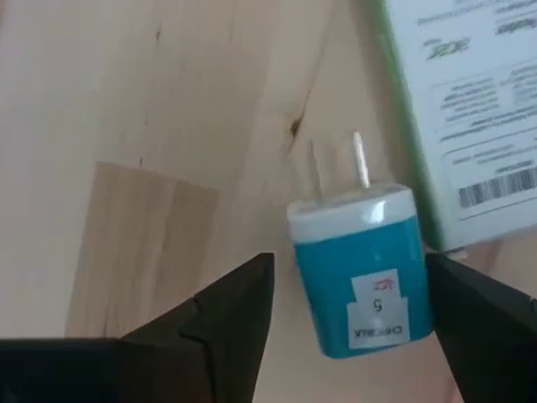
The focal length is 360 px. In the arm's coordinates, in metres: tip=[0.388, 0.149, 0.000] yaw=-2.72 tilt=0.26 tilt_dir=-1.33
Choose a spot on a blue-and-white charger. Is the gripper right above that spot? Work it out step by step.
Blue-and-white charger: at (360, 272)
Where the gripper would land: (350, 265)
Gap right in the picture ≈ 0.000 m
Gap up in the picture ≈ 0.003 m
Picture right, in the arm's axes = (cos(yaw), sin(yaw)) = (cos(-2.72), sin(-2.72)) = (-0.912, -0.409)
Picture up, in the arm's axes = (-sin(yaw), cos(yaw)) = (0.409, -0.912)
Move = gap right * picture right + gap up * picture up = 0.000 * (-0.912, -0.409) + 0.003 * (0.409, -0.912) = (0.001, -0.003) m
New position = tip + move = (0.388, 0.149) + (0.001, -0.003) = (0.389, 0.146) m
Distance to move = sqrt(0.001^2 + (-0.003)^2) = 0.003 m
Lined up (within 0.02 m)? 0.003 < 0.02, so yes
